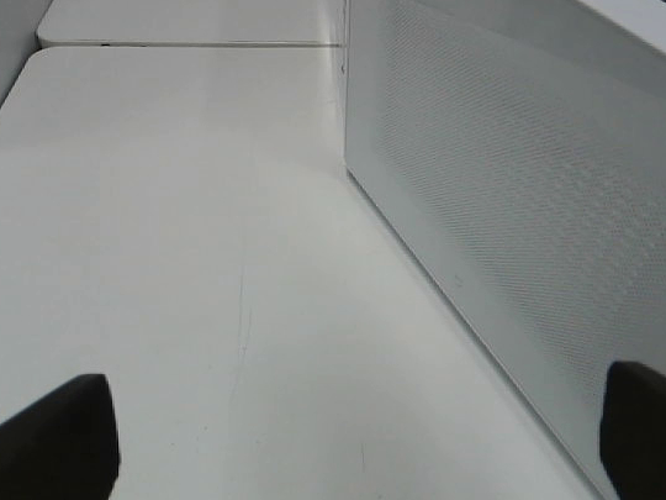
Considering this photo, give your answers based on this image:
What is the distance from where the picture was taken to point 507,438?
1.267 ft

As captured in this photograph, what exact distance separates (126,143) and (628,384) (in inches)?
21.54

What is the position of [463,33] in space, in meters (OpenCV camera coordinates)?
(0.070, -0.116, 0.325)

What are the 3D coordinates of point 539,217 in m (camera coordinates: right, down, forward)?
(0.109, -0.017, 0.318)

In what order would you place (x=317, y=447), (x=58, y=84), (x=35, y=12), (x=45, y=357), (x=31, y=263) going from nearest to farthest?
(x=317, y=447)
(x=45, y=357)
(x=31, y=263)
(x=58, y=84)
(x=35, y=12)

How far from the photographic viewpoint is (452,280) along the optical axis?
441 millimetres

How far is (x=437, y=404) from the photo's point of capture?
0.40 metres

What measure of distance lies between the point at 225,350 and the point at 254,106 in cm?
28.6

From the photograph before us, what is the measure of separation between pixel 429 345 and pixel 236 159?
0.842 feet

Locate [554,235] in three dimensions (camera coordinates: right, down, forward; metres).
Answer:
(0.115, -0.008, 0.313)

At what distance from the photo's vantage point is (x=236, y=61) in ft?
2.22

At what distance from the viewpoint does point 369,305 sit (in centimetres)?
45.6

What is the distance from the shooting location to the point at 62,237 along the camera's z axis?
0.50m

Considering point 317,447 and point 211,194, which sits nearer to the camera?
point 317,447

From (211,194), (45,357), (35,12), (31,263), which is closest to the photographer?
(45,357)

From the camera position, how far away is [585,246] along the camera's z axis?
294 millimetres

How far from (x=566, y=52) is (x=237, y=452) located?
291 mm

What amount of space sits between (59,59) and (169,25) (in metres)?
0.13

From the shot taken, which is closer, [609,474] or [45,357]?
[609,474]

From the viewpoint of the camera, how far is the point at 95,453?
0.11m

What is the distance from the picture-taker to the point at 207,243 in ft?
1.63

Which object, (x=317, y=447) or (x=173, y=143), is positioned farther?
(x=173, y=143)

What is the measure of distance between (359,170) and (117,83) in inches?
11.61
